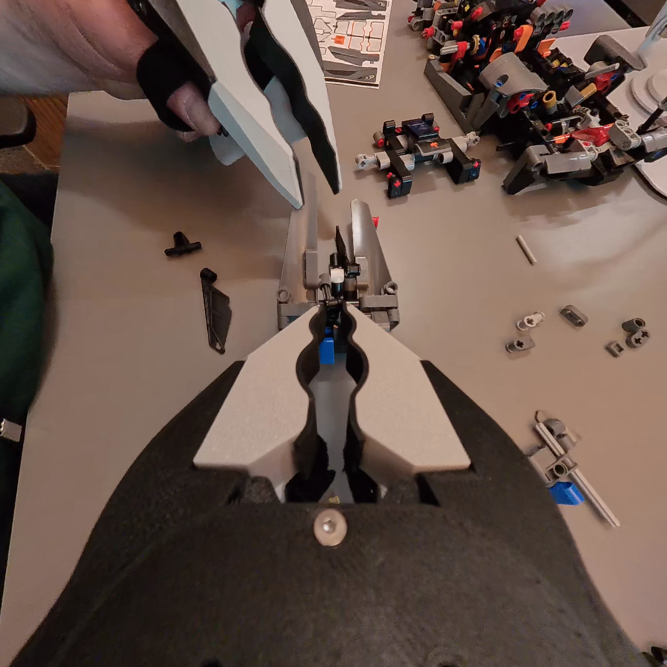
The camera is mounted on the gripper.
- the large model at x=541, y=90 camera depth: 19 cm
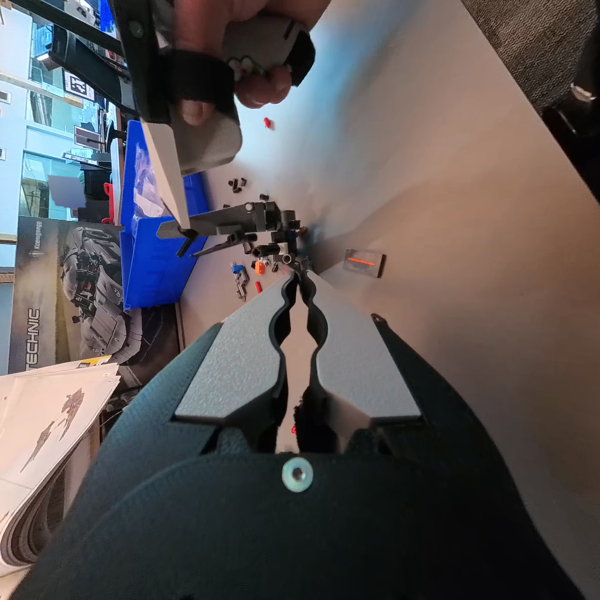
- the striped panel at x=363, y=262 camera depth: 18 cm
